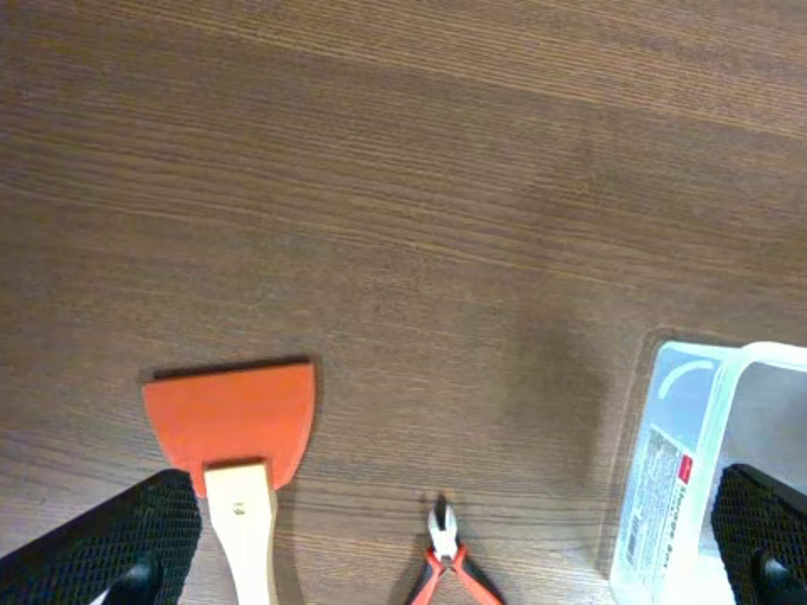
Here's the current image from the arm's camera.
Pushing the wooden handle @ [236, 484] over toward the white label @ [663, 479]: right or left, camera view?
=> Right.
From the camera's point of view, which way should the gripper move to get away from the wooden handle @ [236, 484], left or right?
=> Right.
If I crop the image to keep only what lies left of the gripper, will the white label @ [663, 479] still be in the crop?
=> No.
